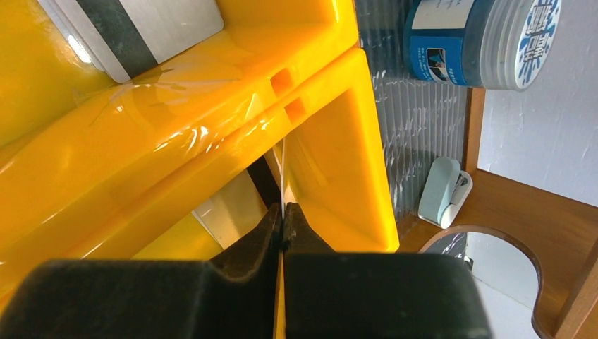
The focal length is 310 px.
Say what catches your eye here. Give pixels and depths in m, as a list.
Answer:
- blue-labelled jar [479,35]: 0.172 m
- thin credit card [282,169]: 0.180 m

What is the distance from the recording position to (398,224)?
12.53 inches

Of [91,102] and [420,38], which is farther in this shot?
[420,38]

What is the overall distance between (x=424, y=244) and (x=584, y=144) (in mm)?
235

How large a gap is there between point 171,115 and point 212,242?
12.1cm

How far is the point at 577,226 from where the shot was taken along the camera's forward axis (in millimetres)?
272

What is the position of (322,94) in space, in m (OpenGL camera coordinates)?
(0.007, 0.025, -0.097)

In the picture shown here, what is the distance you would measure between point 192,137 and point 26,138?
0.239 feet

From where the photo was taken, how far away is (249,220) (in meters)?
0.19

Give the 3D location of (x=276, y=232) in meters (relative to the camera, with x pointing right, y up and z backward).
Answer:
(-0.008, -0.020, -0.101)

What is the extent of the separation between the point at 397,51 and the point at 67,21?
0.655 feet

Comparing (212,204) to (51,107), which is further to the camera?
(212,204)

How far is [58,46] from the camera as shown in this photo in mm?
110

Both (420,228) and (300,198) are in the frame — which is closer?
(300,198)

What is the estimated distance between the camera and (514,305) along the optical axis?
528 millimetres

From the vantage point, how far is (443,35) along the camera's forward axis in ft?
0.61

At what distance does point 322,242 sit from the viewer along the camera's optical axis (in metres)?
0.09

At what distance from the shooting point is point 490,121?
0.41 metres
